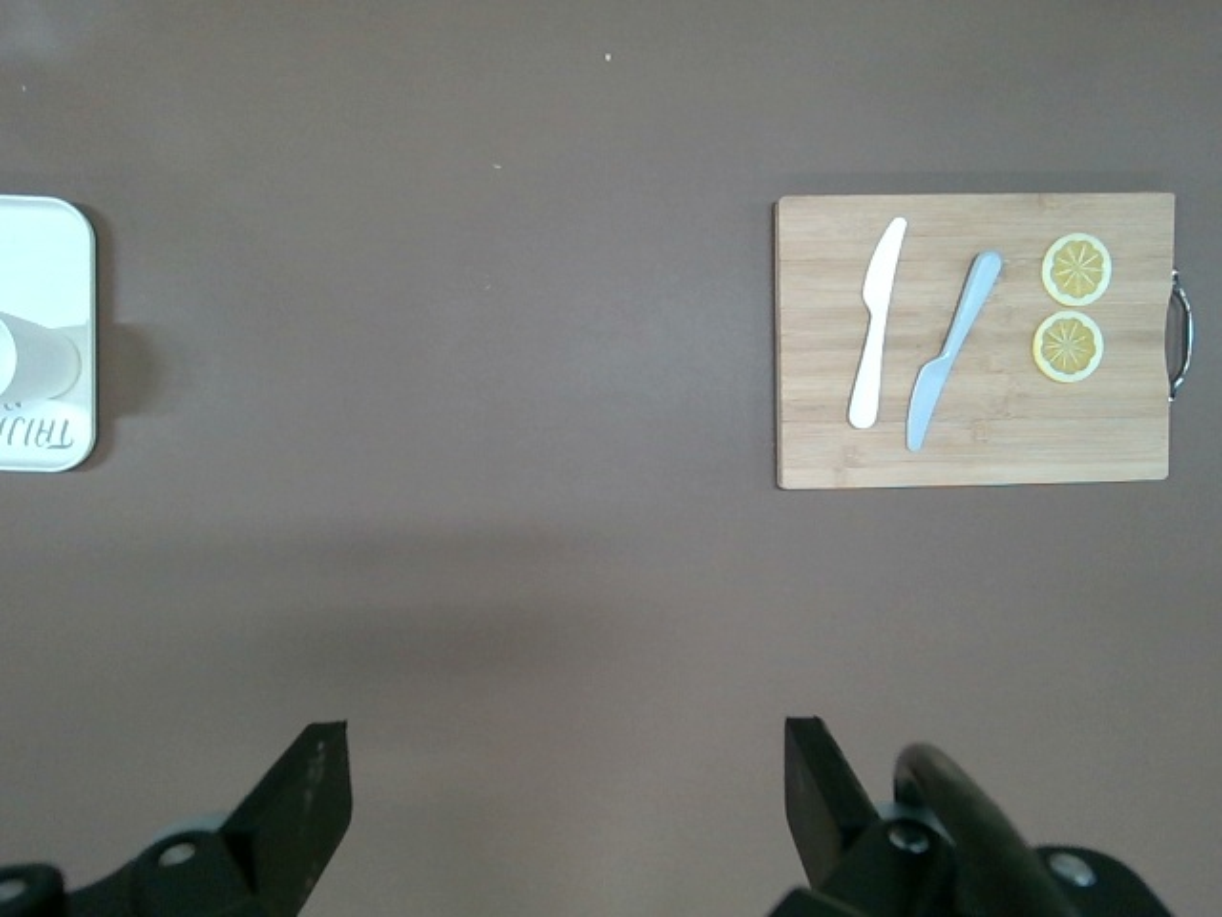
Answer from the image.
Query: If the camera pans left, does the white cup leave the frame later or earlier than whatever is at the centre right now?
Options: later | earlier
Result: later
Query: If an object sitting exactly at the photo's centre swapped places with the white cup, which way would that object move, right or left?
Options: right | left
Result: left
